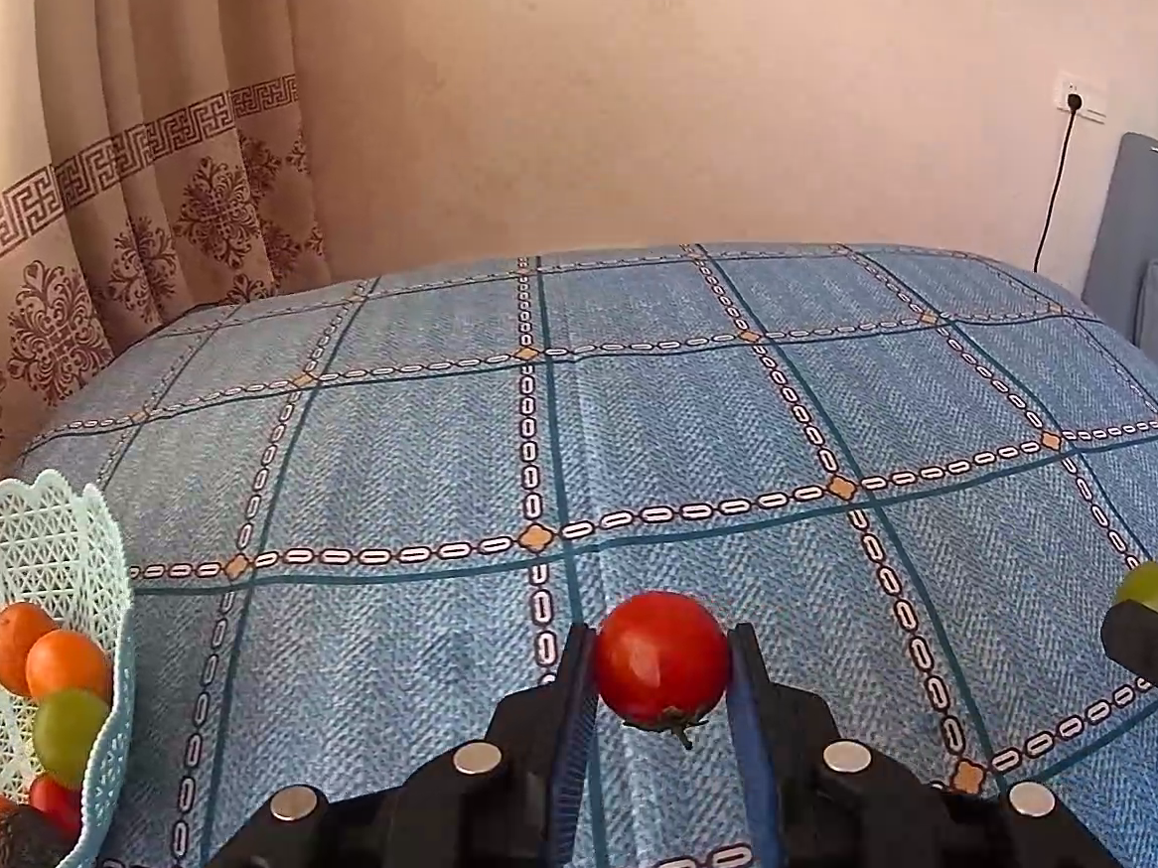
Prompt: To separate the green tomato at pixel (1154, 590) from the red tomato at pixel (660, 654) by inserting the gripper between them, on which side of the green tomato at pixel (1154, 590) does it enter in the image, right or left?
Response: Left.

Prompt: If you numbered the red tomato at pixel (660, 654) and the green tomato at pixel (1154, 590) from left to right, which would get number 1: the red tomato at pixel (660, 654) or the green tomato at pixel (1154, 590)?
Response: The red tomato.

